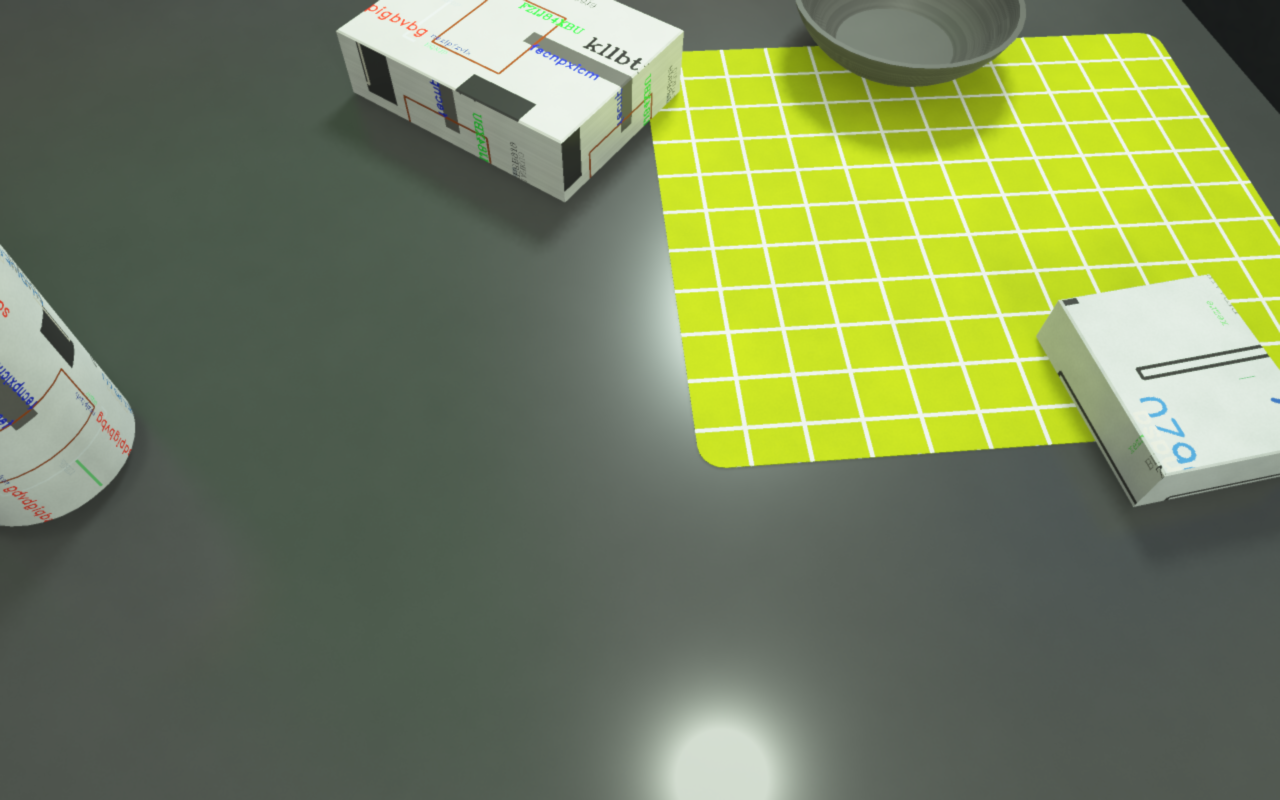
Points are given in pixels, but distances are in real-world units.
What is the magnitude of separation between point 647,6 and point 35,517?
403mm

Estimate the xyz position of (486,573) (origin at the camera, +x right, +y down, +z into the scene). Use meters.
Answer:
(-0.057, 0.064, 0.342)

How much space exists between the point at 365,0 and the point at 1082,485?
457 millimetres

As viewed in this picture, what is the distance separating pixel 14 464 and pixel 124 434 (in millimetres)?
45

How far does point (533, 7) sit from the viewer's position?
468 mm

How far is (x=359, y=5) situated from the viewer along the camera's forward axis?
53.0 centimetres

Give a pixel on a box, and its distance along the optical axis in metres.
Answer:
[1169,387], 0.361 metres

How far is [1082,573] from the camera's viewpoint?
346 millimetres

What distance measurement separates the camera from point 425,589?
0.338 metres

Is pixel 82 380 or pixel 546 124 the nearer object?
pixel 82 380

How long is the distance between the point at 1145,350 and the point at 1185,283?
1.78 inches

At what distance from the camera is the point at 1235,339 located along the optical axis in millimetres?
375

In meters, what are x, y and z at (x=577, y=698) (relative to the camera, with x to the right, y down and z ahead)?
(-0.021, 0.103, 0.317)

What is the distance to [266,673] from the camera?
320 millimetres

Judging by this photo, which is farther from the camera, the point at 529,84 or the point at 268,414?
the point at 529,84

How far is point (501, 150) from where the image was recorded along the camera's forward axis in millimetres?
445

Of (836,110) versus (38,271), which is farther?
(836,110)

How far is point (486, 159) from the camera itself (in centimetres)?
45.8
